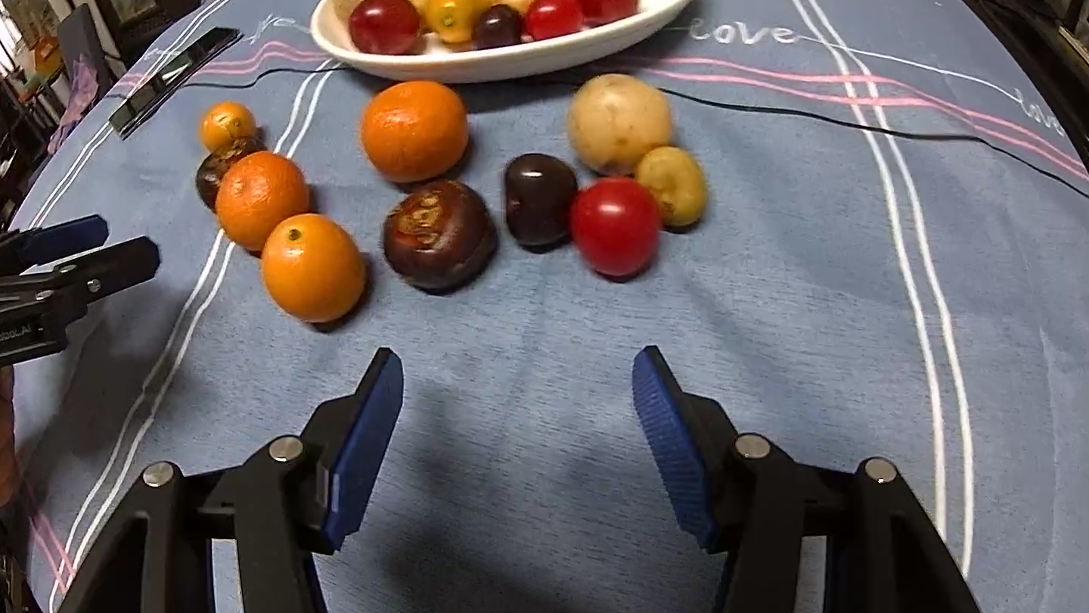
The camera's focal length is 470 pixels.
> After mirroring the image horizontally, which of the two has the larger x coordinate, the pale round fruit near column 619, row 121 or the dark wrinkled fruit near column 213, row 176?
the dark wrinkled fruit
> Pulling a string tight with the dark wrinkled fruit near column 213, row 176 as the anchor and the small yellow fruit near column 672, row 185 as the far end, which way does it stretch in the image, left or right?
right
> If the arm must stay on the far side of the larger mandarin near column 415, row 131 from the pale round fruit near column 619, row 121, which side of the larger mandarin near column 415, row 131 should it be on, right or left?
left
